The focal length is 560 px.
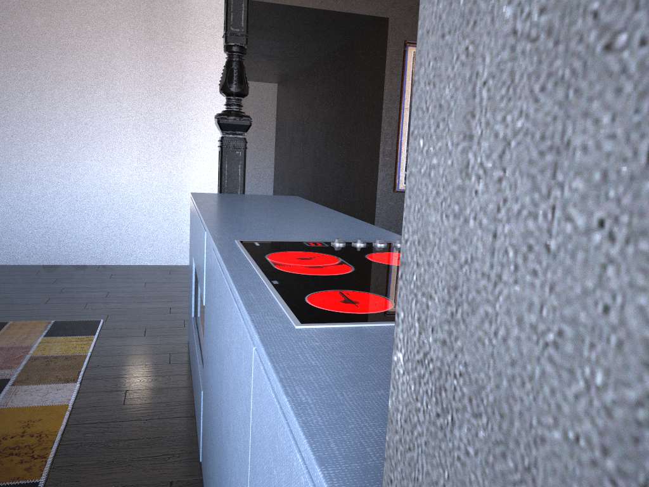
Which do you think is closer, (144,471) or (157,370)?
(144,471)

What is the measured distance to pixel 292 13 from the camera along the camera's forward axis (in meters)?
5.43

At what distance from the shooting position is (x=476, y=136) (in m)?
0.19

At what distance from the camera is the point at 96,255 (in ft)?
16.5

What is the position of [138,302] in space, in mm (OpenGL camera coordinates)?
(-1301, -385, -3932)

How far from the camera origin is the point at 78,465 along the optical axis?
1.91m

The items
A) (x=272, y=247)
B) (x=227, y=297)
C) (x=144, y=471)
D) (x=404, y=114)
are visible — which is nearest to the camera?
(x=227, y=297)

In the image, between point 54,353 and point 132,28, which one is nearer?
point 54,353

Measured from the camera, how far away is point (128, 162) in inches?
196

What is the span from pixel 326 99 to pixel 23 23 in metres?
3.83

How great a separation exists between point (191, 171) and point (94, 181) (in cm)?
83

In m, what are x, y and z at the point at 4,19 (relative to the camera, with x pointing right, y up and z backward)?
(-2.60, 1.84, -4.55)

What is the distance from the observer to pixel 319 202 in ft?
25.6

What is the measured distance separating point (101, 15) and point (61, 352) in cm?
314

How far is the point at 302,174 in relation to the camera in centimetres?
880

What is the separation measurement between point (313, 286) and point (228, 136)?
244 centimetres

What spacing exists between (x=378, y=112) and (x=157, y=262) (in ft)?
8.52

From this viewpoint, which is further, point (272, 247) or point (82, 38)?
point (82, 38)

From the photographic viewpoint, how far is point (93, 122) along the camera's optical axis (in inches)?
191

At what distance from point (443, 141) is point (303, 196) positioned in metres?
8.53

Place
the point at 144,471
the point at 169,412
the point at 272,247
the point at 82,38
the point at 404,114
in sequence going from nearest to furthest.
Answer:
the point at 272,247 < the point at 144,471 < the point at 169,412 < the point at 82,38 < the point at 404,114

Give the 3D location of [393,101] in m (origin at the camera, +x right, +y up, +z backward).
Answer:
(0.68, 1.44, -5.53)

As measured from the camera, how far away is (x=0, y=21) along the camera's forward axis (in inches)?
179
